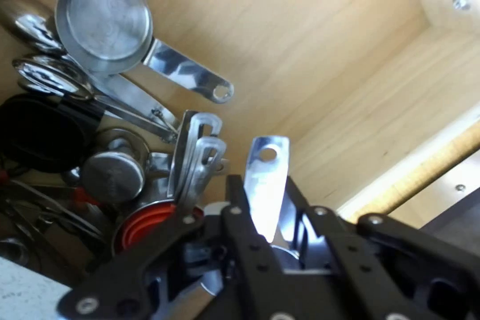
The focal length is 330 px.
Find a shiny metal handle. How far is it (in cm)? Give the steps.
Position in the image: (165, 60)
Endpoints: (149, 50), (229, 99)
Apparent size = √((229 - 149)² + (99 - 50)²) = 94 px
Physical size ≈ 6.2 cm
Depth = focal length · physical size / apparent size = 330 · 6.2 / 94 = 21.8 cm
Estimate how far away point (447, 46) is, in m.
0.222
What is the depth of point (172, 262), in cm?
10.6
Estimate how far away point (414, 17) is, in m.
0.238
